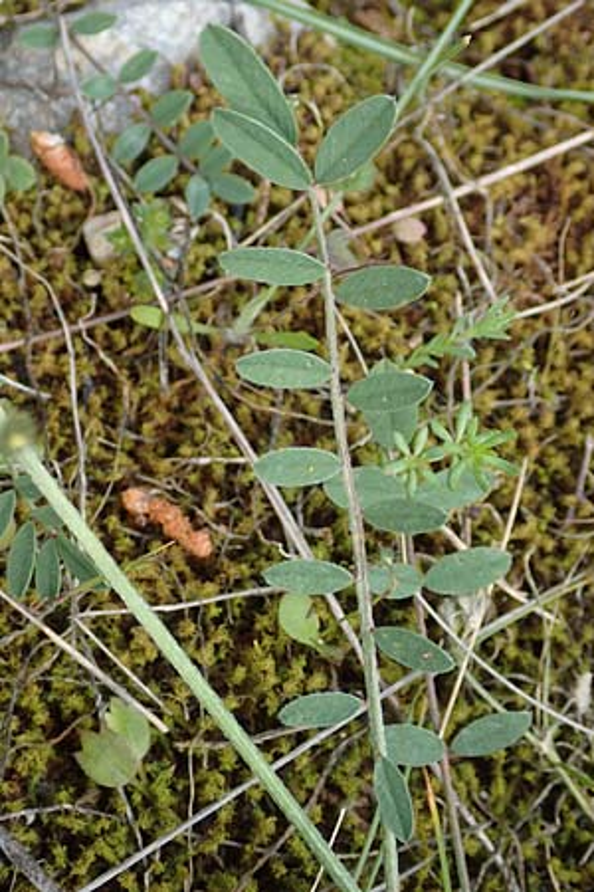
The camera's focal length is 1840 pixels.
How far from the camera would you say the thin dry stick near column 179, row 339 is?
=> I'd say 26.7 centimetres.
